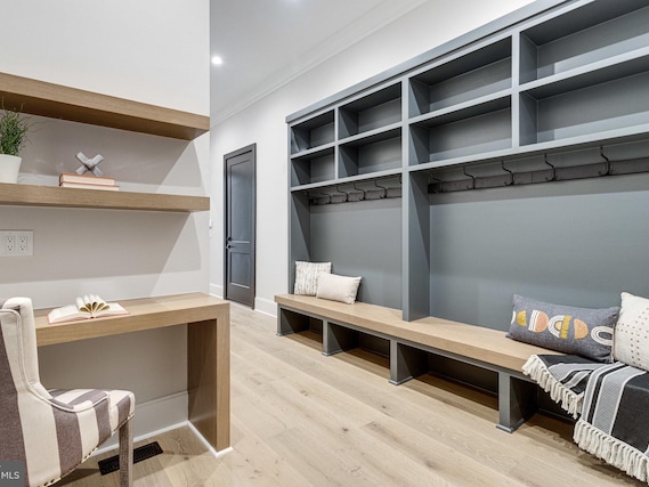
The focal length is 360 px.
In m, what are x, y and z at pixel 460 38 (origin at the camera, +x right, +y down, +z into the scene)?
(0.91, -1.38, 2.47)

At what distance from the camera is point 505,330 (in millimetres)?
2545

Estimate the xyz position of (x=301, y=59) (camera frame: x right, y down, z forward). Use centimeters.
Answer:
(-28, -217, 428)

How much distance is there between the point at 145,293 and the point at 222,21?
9.56 ft

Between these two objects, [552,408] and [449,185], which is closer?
[552,408]

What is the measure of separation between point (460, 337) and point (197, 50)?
246cm

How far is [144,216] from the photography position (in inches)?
80.4

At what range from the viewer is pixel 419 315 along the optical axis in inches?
113

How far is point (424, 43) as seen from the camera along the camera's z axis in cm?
307

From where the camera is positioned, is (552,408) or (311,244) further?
(311,244)

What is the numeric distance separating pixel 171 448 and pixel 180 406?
28cm

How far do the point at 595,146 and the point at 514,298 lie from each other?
1.00 meters

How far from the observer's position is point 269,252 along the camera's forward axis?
4.81 metres

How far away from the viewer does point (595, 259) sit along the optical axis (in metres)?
2.18

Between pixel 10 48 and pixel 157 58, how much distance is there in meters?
0.68

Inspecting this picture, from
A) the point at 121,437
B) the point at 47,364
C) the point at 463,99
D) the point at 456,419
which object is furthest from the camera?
the point at 463,99

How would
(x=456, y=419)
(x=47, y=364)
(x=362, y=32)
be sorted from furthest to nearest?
(x=362, y=32) > (x=456, y=419) > (x=47, y=364)

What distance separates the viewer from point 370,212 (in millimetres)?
3507

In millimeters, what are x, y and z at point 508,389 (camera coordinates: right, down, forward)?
(1037, 827, 2095)

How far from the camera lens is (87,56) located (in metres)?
1.86

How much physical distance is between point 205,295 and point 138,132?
101cm

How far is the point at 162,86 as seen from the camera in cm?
209
